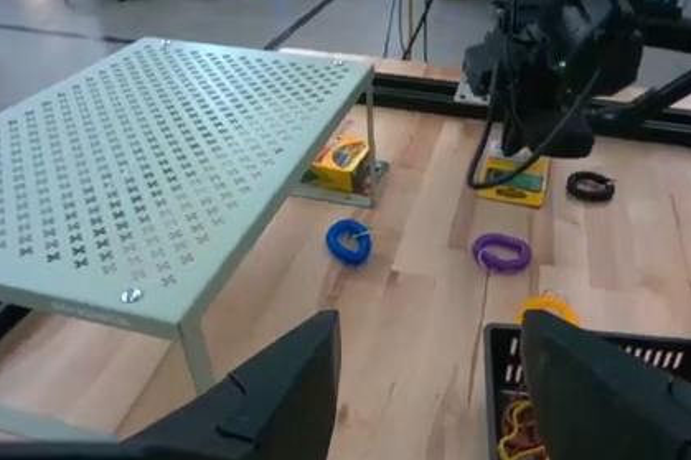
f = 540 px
### Tell me how much farther the gripper must advance to line up with the basket near column 690, row 356. I need it in cm. Digits only.
21.2

### The basket near column 690, row 356 sideways from the fingers: how far? I need it in cm. Digits only. Count right as positive.
19.4

### In image space from the wrist cam, does the gripper go up or down toward the basket near column 690, row 356?
down

